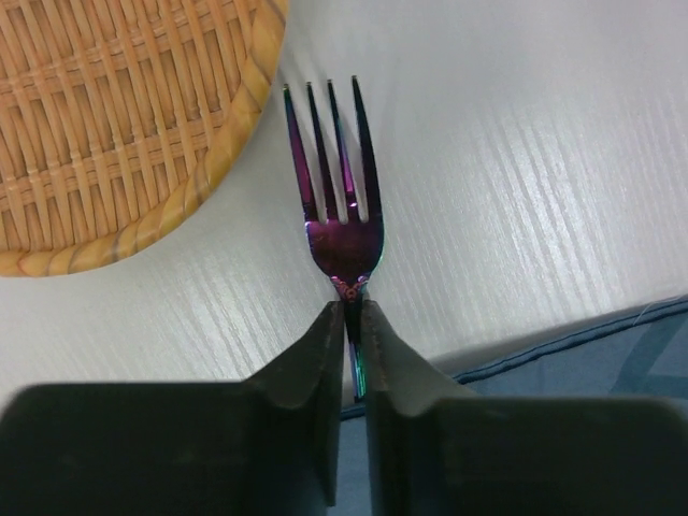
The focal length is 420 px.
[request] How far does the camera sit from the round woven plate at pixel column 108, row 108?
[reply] 12.2 cm.
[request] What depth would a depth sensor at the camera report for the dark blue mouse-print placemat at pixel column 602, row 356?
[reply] 14.1 cm.
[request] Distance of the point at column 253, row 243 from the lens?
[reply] 14.3 cm.
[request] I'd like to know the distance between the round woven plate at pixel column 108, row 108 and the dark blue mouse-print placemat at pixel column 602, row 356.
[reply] 17.6 cm.
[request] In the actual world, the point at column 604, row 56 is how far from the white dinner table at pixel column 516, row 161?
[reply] 3.7 cm.
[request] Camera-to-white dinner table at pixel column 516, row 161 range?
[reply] 13.0 cm.
